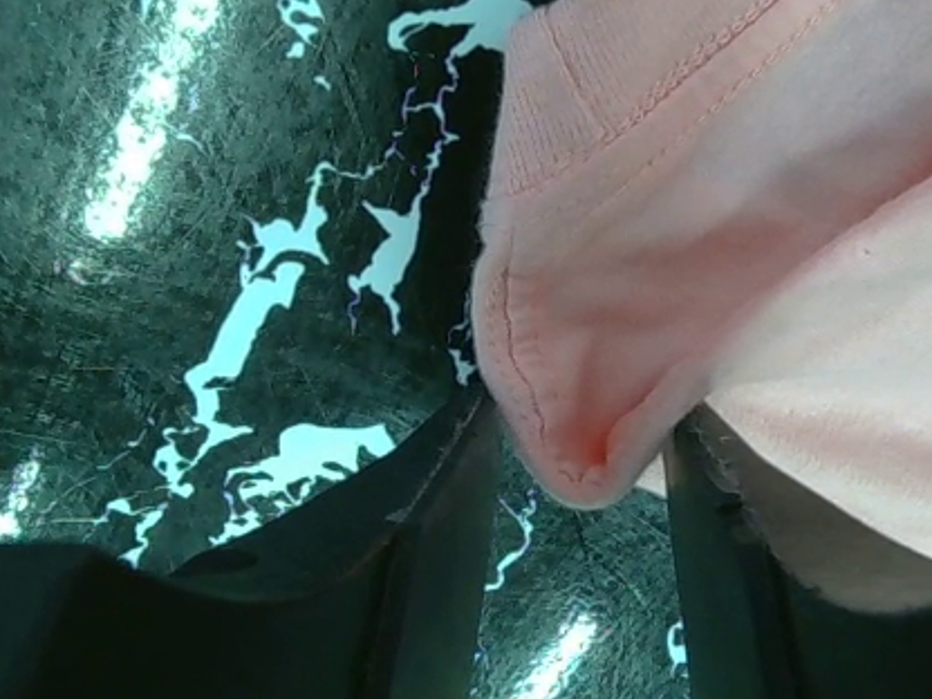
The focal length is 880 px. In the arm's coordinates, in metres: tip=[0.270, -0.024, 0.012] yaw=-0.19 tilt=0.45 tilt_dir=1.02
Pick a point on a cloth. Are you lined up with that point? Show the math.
Cloth: at (901, 160)
Going straight down, the gripper lands at: (576, 415)
Gap right in the picture ≈ 0.053 m
Gap up in the picture ≈ 0.042 m
Picture right, in the arm's axes = (cos(yaw), sin(yaw)) = (cos(-0.19), sin(-0.19)) = (0.982, -0.189)
Picture up, in the arm's axes = (-sin(yaw), cos(yaw)) = (0.189, 0.982)
Move = gap right × picture right + gap up × picture up = 0.053 × (0.982, -0.189) + 0.042 × (0.189, 0.982) = (0.060, 0.031) m
New position = tip + move = (0.270, -0.024) + (0.060, 0.031) = (0.330, 0.007) m
Distance to move = √(0.060² + 0.031²) = 0.068 m
Lined up (within 0.02 m)? 0.068 ≥ 0.02, so no
